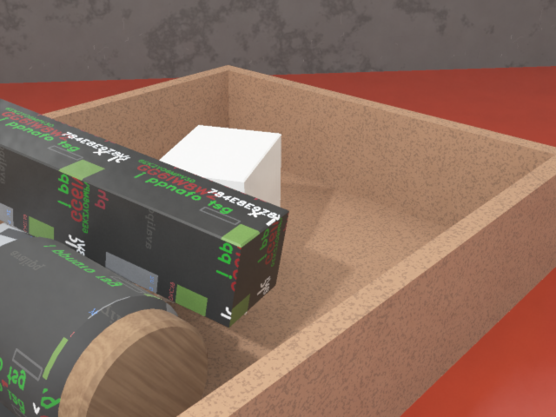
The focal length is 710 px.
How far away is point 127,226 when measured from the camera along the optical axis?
1.065 feet

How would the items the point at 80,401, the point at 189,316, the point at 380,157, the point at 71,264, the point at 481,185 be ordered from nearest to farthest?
the point at 80,401 < the point at 71,264 < the point at 189,316 < the point at 481,185 < the point at 380,157

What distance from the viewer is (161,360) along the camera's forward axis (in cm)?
27.6

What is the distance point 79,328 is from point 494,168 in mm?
295

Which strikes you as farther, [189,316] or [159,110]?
[159,110]

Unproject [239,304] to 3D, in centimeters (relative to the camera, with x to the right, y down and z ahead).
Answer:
(-1.7, 4.3, 31.8)

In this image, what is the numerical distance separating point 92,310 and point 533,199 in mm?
241

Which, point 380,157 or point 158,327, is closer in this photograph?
point 158,327

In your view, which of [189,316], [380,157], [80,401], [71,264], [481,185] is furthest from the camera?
[380,157]

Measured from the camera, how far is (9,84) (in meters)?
0.807

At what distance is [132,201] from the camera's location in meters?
0.318

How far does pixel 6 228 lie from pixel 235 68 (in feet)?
0.865

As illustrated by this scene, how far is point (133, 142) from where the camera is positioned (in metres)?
0.536

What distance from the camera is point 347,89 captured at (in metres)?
0.803

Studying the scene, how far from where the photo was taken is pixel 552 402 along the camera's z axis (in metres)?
0.342

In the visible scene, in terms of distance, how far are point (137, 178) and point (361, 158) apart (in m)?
0.230

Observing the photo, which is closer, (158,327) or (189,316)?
(158,327)

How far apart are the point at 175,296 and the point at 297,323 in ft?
0.300

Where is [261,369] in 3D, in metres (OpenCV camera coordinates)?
(-0.006, 0.055, 0.245)

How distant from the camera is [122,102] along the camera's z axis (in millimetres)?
518

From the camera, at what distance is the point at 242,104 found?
0.592 meters

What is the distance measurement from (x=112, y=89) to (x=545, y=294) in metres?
0.535

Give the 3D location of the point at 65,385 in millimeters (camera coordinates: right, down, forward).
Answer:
(-77, 64, 259)
